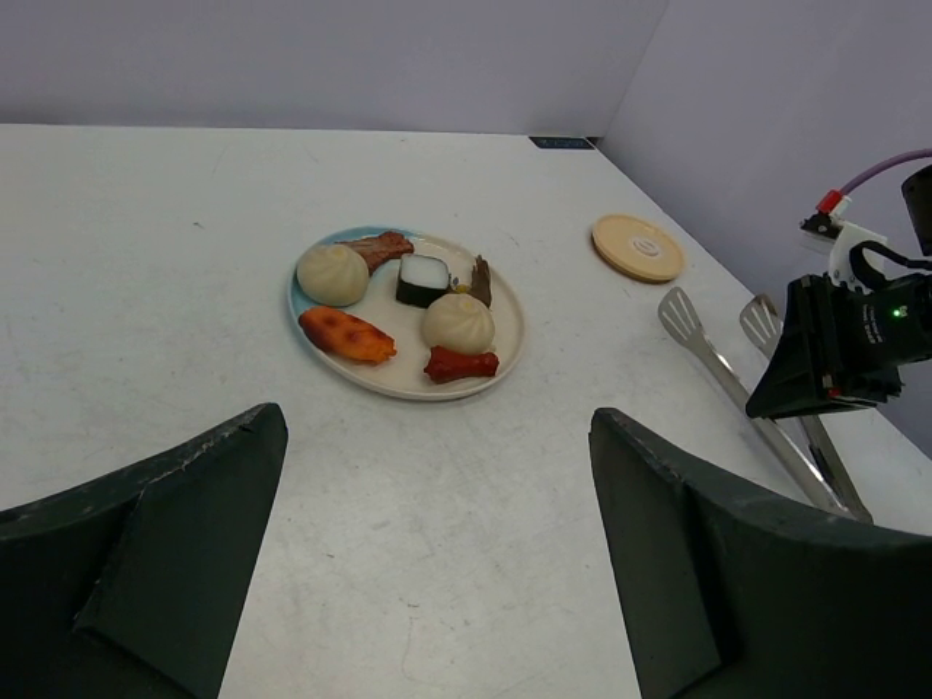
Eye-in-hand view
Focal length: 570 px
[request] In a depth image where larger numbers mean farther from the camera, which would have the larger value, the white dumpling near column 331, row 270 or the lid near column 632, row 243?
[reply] the lid
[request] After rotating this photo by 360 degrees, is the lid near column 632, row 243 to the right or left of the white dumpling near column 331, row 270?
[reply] right
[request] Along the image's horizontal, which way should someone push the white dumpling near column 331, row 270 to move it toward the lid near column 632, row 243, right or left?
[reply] right
